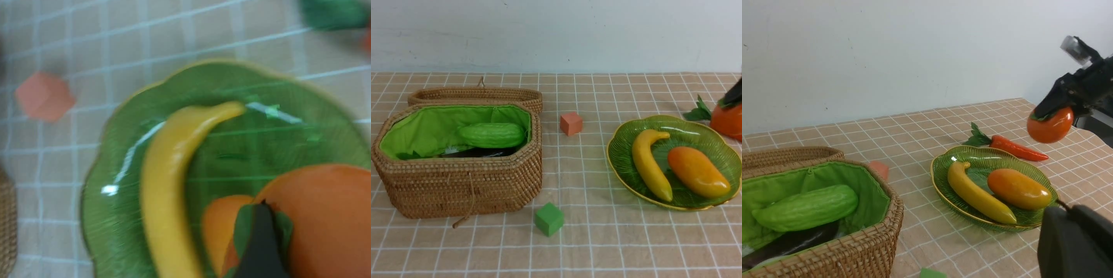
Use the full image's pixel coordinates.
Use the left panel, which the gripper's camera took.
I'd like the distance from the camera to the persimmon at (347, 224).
9.1 cm
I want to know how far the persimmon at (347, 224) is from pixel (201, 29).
27.7 cm
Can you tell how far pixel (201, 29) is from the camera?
33.6 cm
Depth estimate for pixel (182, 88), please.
29.6 cm
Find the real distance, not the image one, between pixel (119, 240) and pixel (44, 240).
12.4 cm
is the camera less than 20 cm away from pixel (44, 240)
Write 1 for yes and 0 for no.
0
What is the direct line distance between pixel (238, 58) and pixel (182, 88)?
5.9 cm
